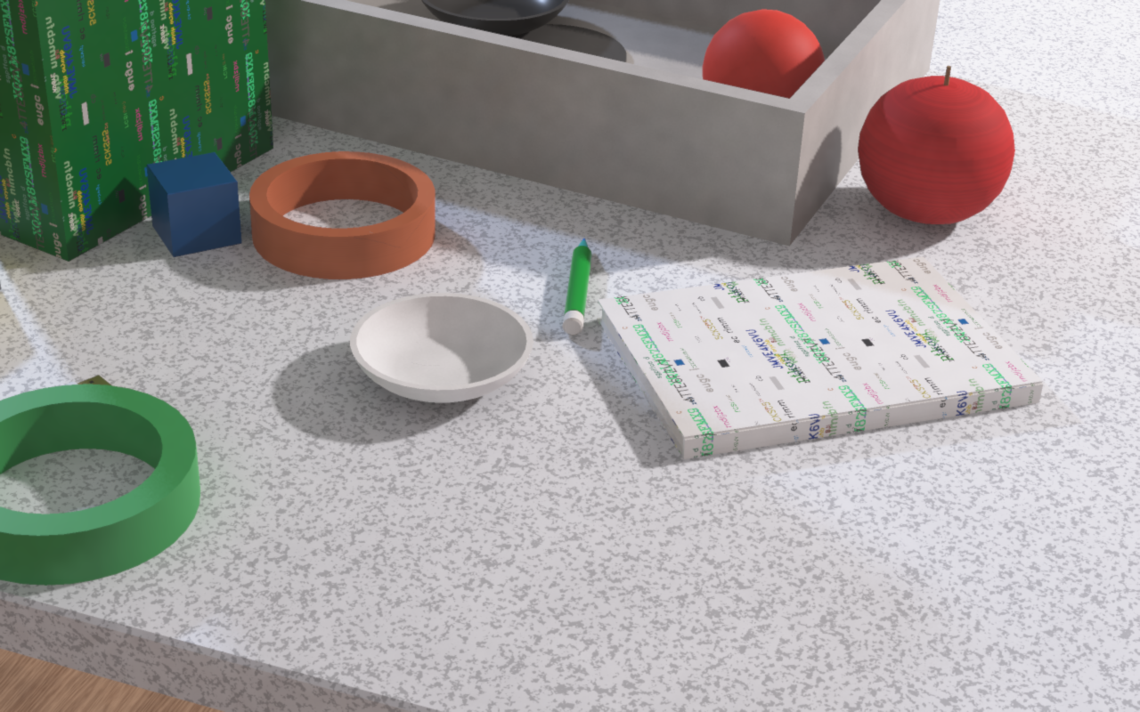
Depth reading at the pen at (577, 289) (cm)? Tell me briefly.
The distance from the camera to the pen at (577, 289) is 86.9 cm.
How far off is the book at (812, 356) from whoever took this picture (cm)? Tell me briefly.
Along the camera's viewing axis, the book at (812, 356) is 82.3 cm out.
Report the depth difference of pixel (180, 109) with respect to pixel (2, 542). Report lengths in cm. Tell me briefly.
Along the optical axis, pixel (180, 109) is offset behind pixel (2, 542) by 25.0 cm.
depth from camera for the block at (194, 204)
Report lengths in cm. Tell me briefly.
The block at (194, 204) lies at roughly 89.0 cm from the camera.
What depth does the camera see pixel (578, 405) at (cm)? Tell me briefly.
Along the camera's viewing axis, pixel (578, 405) is 80.2 cm out.
